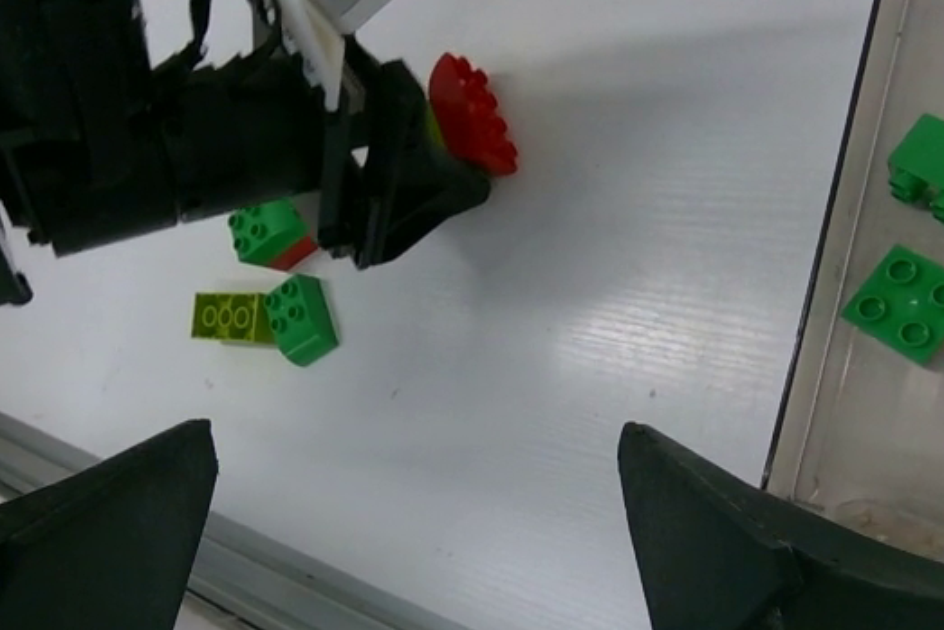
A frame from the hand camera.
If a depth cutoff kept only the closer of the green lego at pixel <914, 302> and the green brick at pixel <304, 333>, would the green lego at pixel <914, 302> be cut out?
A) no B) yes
A
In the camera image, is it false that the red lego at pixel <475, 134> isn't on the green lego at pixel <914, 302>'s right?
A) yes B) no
B
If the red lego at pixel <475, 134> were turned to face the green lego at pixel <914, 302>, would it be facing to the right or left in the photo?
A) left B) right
B
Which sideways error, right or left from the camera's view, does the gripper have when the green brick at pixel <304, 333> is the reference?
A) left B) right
B
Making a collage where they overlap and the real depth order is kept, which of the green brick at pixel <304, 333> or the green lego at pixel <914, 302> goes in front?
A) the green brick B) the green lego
B
